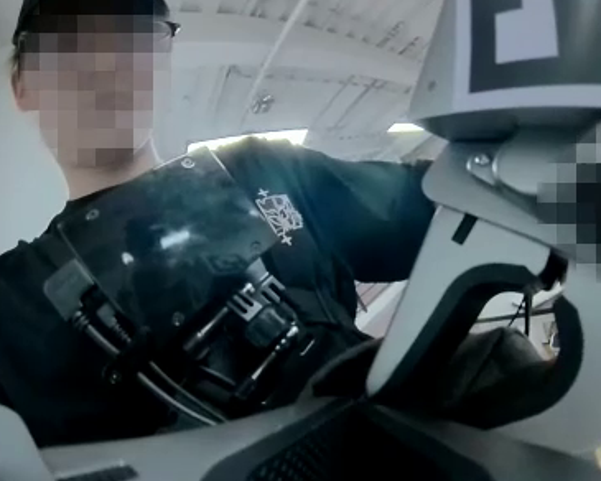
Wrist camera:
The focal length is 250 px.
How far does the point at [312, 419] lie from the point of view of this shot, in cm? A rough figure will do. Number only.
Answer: 6
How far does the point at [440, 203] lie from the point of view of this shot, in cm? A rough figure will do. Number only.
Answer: 11
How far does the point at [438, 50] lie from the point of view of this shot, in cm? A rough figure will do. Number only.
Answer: 9
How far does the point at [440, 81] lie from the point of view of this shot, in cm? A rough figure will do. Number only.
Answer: 9
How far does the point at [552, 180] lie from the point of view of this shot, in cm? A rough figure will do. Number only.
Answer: 6
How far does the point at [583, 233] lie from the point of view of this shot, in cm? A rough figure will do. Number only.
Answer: 5
